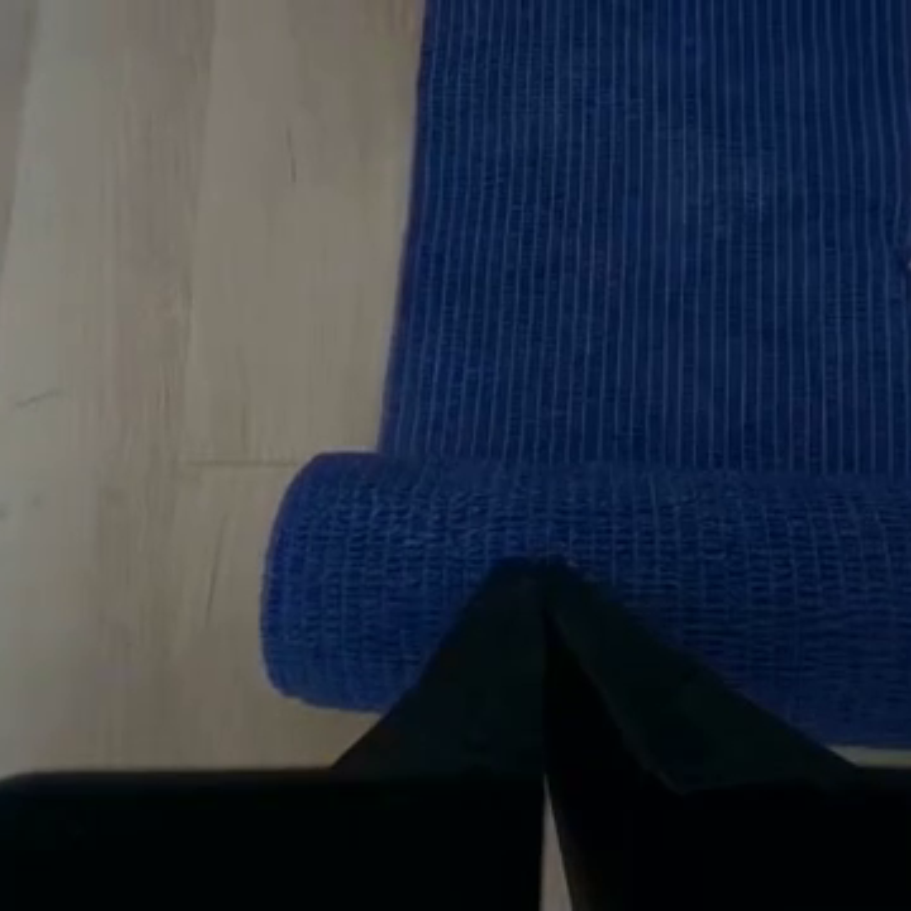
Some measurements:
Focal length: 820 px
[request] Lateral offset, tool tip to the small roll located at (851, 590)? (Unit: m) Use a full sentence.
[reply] The off-center distance of the small roll located at (851, 590) from the gripper centerline is 0.042 m right.
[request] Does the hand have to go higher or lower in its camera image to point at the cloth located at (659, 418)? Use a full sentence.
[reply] To face the cloth located at (659, 418) head-on, the arm should shift in its camera frame up.
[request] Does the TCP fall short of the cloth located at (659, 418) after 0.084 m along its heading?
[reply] No.
